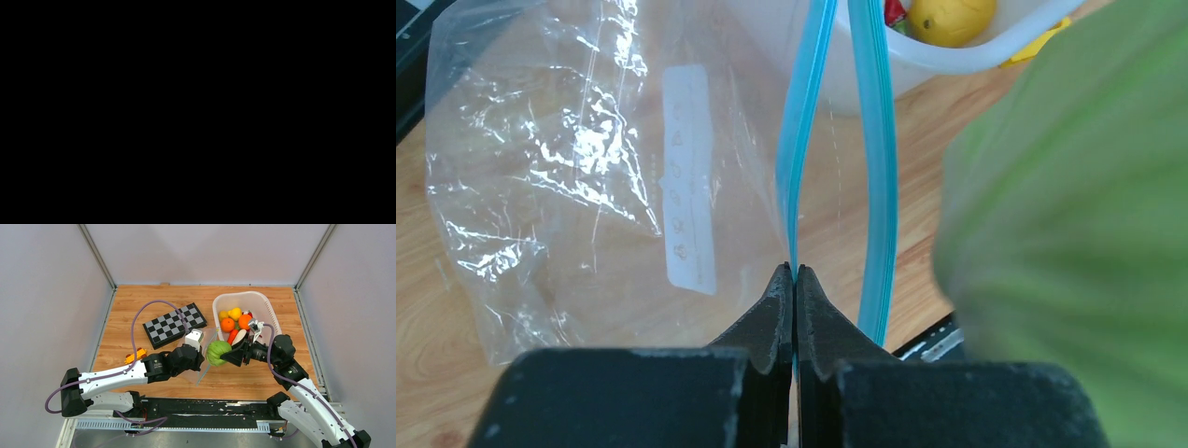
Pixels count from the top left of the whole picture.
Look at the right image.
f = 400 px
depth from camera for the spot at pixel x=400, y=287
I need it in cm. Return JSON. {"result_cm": 25.2}
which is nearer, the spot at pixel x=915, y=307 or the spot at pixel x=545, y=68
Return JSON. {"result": "spot at pixel x=545, y=68"}
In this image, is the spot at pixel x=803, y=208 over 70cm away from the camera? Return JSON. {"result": false}
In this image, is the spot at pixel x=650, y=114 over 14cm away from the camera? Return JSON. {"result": true}
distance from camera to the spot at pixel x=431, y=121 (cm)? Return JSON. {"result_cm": 26.4}
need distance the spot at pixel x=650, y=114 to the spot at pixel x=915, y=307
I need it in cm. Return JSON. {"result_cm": 26.6}
